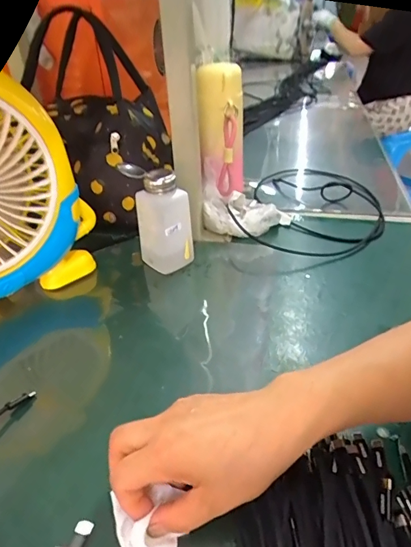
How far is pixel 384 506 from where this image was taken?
0.264 metres

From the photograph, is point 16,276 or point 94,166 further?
point 94,166

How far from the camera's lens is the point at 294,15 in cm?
203.8

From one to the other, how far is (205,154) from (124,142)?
0.124 metres

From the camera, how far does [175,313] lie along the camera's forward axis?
24.11 inches

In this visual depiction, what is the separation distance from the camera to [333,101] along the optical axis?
4.366 feet

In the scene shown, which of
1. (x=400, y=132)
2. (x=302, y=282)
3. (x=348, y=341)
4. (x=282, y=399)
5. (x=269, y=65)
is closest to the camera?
(x=282, y=399)

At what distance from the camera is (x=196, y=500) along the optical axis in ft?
0.843

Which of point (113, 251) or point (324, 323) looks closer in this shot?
point (324, 323)

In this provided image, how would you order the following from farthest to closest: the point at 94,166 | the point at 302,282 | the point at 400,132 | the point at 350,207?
the point at 400,132 → the point at 350,207 → the point at 94,166 → the point at 302,282

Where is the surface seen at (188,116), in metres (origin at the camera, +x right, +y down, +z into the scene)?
(-0.021, -0.199, 0.521)

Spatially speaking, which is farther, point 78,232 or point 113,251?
point 113,251

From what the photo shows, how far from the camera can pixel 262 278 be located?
1.833ft

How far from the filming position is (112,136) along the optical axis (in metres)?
0.563

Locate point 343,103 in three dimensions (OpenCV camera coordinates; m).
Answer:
(0.444, -0.545, 1.319)

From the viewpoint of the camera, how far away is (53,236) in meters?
0.487

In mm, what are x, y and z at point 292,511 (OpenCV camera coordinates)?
(58, 158, 273)

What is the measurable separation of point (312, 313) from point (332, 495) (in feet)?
0.695

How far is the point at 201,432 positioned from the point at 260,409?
0.133 ft

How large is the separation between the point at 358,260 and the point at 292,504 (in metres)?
0.351

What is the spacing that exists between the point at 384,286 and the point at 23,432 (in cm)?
54.3

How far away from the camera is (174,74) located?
1.607 feet

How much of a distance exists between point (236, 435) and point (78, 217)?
36.8cm
